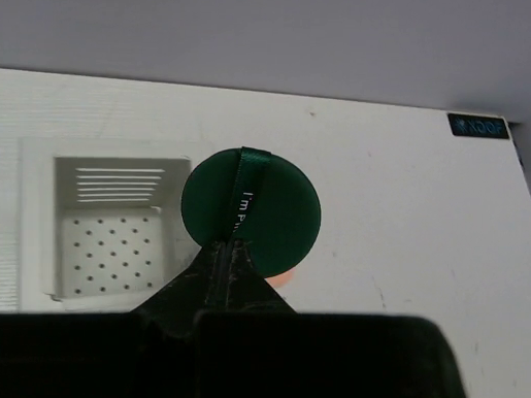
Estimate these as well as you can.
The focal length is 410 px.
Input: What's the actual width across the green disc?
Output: 3.1 cm.
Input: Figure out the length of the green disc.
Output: 4.8 cm.
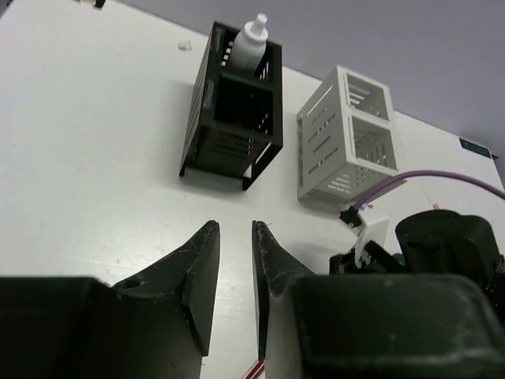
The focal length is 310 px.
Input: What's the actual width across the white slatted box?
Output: 16.1 cm.
